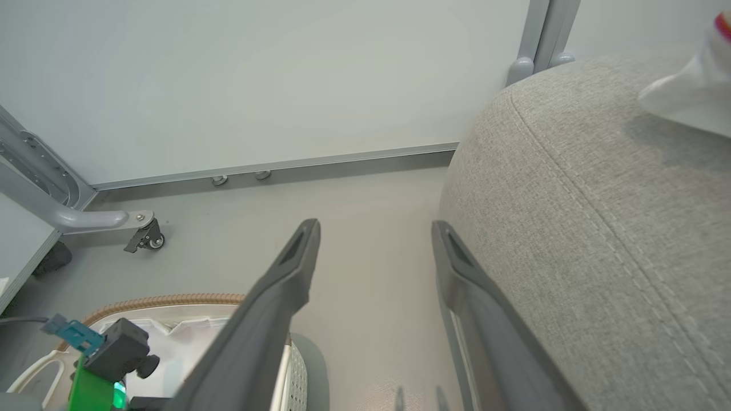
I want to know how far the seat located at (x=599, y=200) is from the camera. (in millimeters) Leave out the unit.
138
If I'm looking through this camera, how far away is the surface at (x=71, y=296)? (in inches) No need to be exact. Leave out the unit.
21
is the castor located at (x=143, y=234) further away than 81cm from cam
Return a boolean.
false
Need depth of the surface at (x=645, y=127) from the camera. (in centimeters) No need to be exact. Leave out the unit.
15
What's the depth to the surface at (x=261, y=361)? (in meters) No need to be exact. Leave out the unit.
0.06
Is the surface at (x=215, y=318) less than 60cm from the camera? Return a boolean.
true
